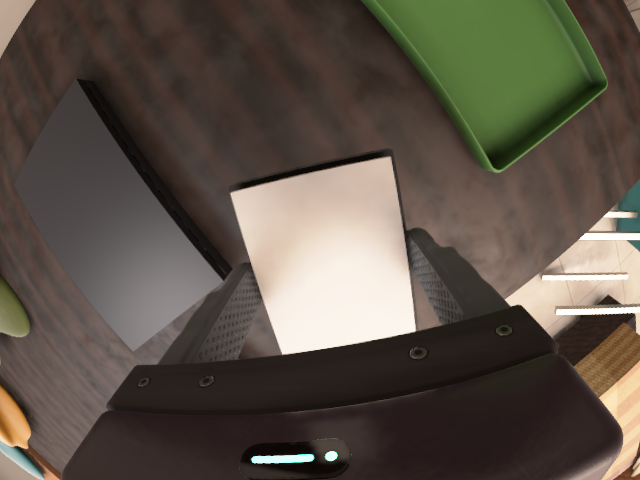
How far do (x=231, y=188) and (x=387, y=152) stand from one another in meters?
0.085

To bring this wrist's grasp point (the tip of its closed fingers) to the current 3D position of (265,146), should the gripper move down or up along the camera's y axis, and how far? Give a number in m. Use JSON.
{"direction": "up", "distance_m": 0.104}

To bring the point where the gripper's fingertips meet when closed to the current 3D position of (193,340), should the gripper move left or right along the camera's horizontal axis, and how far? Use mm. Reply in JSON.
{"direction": "left", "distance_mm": 55}

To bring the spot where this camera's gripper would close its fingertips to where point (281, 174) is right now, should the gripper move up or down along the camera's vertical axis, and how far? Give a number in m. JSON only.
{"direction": "up", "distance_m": 0.049}

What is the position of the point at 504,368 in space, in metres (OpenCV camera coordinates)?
(0.037, 0.026, 0.052)

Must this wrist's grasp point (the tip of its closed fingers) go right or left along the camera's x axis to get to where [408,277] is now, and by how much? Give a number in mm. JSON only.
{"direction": "right", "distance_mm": 42}

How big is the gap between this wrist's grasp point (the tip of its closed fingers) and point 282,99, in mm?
178

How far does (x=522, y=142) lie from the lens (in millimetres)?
269

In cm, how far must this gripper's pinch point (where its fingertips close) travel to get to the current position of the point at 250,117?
18.0

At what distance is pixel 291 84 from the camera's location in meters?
0.273

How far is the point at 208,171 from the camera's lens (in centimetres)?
30.1

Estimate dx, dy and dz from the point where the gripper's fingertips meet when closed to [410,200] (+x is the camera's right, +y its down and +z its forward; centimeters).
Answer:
(8.2, -5.3, 11.7)

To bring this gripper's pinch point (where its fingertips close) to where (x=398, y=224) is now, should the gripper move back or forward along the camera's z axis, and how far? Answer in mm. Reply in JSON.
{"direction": "back", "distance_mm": 23}

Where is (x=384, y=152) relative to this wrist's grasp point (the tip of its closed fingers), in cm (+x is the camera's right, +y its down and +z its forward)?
(2.6, -6.0, -2.7)

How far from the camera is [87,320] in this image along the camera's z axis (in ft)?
1.218

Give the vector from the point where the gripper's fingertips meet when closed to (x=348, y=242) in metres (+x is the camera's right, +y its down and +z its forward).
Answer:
(0.008, -0.013, -0.018)

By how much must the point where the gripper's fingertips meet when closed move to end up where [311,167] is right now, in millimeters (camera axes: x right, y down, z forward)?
(-11, -52, -23)

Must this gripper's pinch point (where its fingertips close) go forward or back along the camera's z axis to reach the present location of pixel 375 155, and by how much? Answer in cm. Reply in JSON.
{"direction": "back", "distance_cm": 2.6}

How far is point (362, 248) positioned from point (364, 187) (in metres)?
0.032
